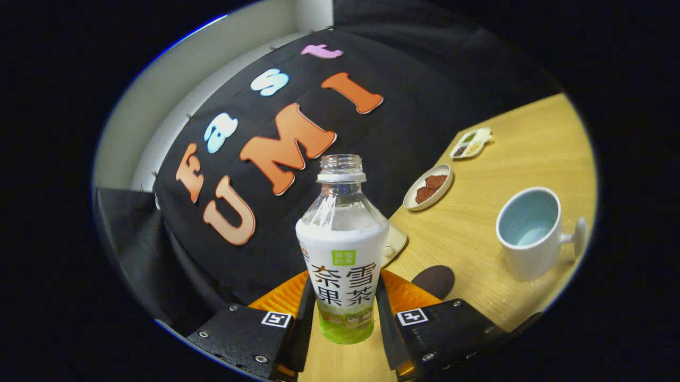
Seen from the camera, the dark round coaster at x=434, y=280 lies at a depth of 0.227m.
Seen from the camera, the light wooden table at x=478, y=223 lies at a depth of 0.243m.
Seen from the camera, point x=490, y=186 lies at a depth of 0.274m.
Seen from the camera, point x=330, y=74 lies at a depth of 0.651m.
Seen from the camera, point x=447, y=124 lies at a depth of 0.666m.
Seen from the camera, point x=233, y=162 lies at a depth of 0.648m.
